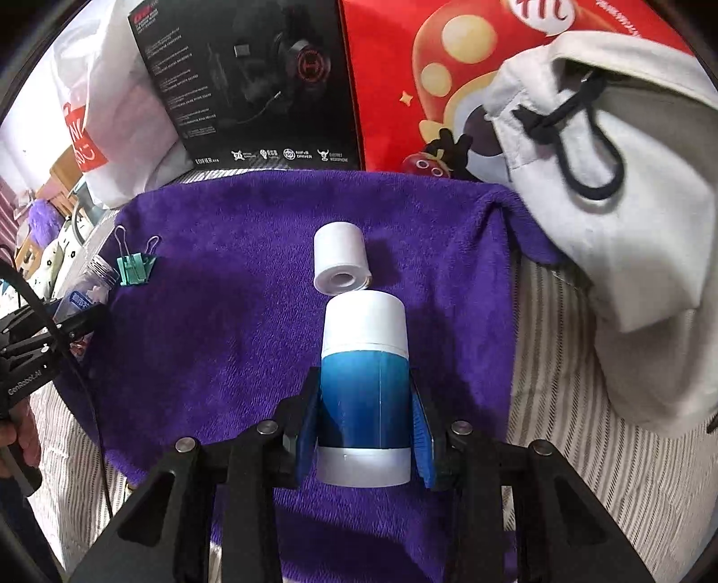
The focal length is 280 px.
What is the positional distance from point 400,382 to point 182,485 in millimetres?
77

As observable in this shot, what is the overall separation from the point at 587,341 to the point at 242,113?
30.8 cm

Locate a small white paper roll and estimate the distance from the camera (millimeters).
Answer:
(340, 264), 130 millimeters

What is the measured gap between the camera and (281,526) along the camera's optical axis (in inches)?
3.77

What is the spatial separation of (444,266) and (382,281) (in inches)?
1.41

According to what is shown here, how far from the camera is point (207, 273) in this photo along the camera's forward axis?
0.566 feet

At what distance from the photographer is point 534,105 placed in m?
0.065

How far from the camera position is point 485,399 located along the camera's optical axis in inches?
3.81

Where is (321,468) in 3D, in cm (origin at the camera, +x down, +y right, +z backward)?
(5.8, -1.5, -8.5)

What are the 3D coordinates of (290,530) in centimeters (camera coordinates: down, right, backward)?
(10.7, -3.5, -9.4)

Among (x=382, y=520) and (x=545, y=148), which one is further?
(x=382, y=520)

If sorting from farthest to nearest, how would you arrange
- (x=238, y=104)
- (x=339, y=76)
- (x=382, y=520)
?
(x=238, y=104)
(x=339, y=76)
(x=382, y=520)

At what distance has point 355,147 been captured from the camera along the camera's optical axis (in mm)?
189

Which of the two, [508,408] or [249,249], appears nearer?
[508,408]

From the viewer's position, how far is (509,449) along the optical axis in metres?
0.068

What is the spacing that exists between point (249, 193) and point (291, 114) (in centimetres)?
7.2

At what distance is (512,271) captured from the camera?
6.14 inches

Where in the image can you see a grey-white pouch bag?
(628, 224)

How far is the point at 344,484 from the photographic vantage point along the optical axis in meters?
0.077
